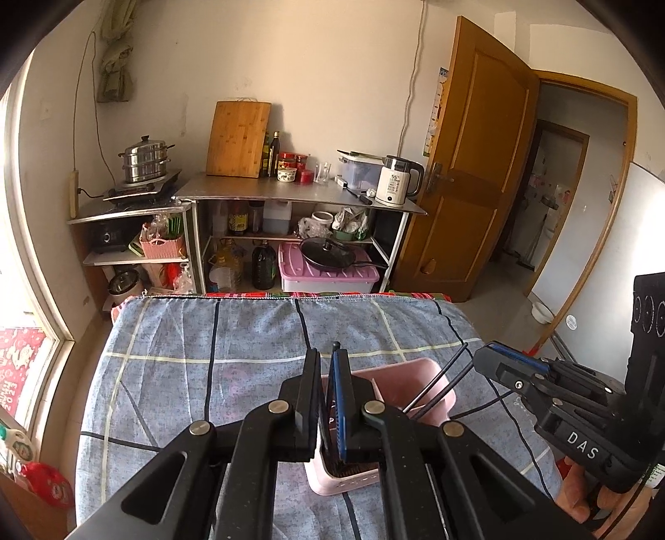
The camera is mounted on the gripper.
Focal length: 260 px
1. In this image, which is closer: point (513,384) or point (524,226)? Tell me briefly.
Should be point (513,384).
2. Relative to the camera, is point (294,309) nearer than point (411,92)? Return a boolean.
true
3. how far apart point (513,384) and point (205,268)
(Unit: m) Tell me briefly.
Around 1.340 metres, point to point.
4. What's the camera's distance to point (205,268), in m? Tell me briefly.
Looks like 1.214 metres.
